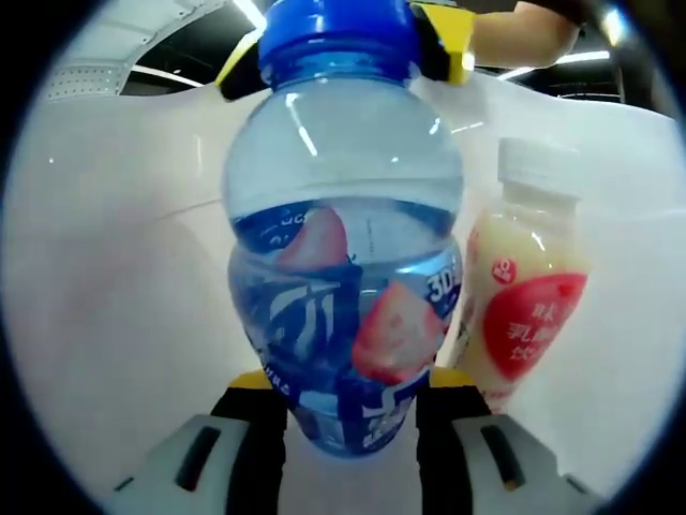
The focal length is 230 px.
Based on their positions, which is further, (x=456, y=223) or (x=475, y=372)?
(x=456, y=223)

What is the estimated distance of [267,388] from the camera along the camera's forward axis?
3.17 inches

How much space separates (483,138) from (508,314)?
0.096m

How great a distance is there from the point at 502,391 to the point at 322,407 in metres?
0.094

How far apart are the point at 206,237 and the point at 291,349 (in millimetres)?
93

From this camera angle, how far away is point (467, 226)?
0.119m

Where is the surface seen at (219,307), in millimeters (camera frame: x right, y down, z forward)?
(-81, 29, 121)

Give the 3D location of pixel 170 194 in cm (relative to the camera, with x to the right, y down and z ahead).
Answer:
(-9.8, -3.6, 9.0)

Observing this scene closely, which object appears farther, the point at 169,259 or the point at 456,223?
the point at 456,223

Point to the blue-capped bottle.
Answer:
(343, 311)

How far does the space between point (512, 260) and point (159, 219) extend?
159mm

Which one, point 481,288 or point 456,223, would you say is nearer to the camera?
point 481,288

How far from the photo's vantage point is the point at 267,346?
6.0 centimetres

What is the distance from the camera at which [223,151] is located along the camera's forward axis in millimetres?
98

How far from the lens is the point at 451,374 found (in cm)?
8.8

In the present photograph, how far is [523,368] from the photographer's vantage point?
0.074 meters

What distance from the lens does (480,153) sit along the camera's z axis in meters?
0.101

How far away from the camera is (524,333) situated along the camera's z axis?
0.218 ft
